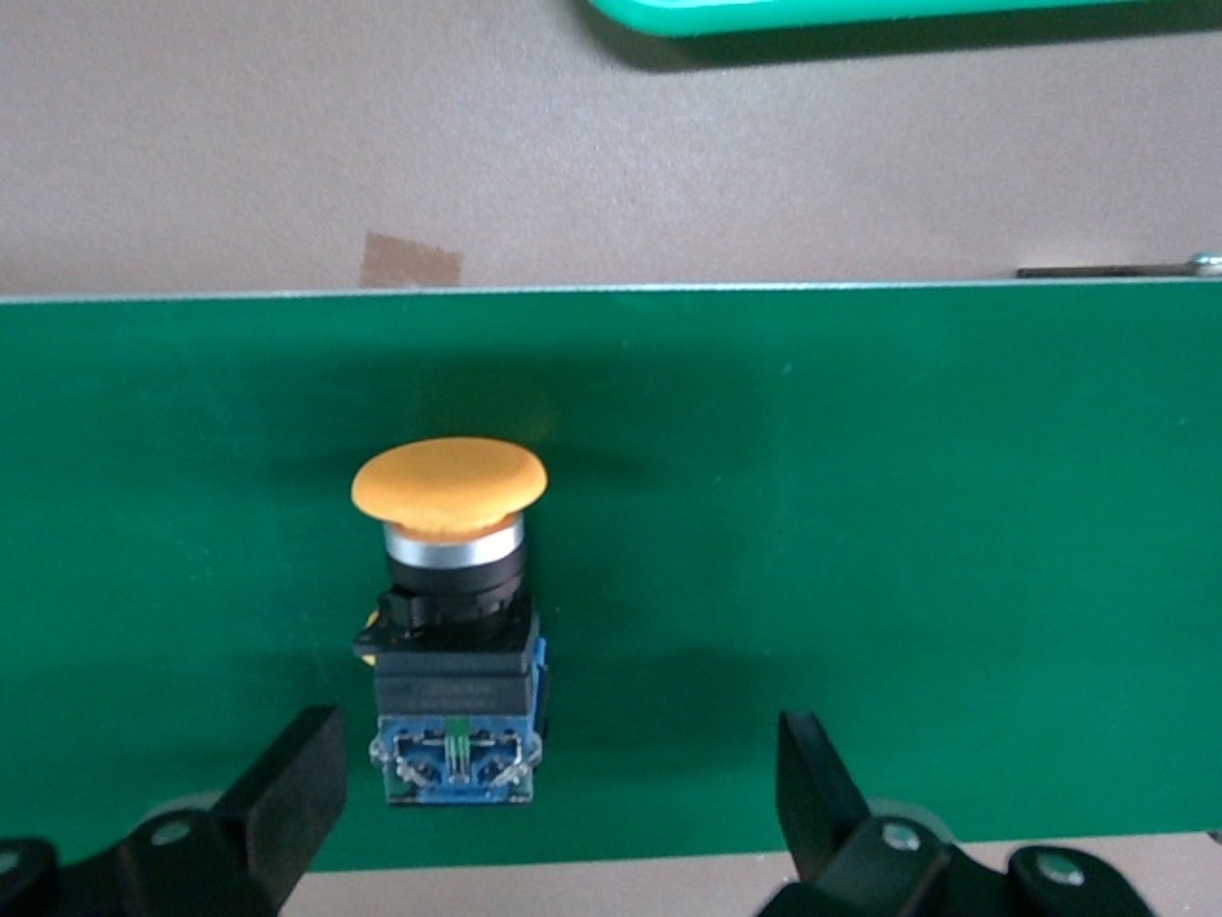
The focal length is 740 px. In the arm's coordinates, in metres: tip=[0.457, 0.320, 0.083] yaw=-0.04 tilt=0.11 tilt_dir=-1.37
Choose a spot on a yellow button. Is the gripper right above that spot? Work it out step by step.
Yellow button: at (451, 488)
Going straight down, the gripper lands at: (569, 687)
Gap right in the image ~ -0.021 m
Gap up in the image ~ 0.057 m
Image right, in the arm's axes = (cos(yaw), sin(yaw)) = (cos(-0.04), sin(-0.04)) = (0.999, -0.040)
Image up, in the arm's axes = (-sin(yaw), cos(yaw)) = (0.040, 0.999)
Move = gap right * image right + gap up * image up = -0.021 * (0.999, -0.040) + 0.057 * (0.040, 0.999) = (-0.019, 0.058) m
Target = tip + move = (0.457, 0.320) + (-0.019, 0.058) = (0.438, 0.378) m
Length of the move = sqrt((-0.019)**2 + 0.058**2) = 0.061 m
Lined up (within 0.02 m)? 0.061 >= 0.02, so no
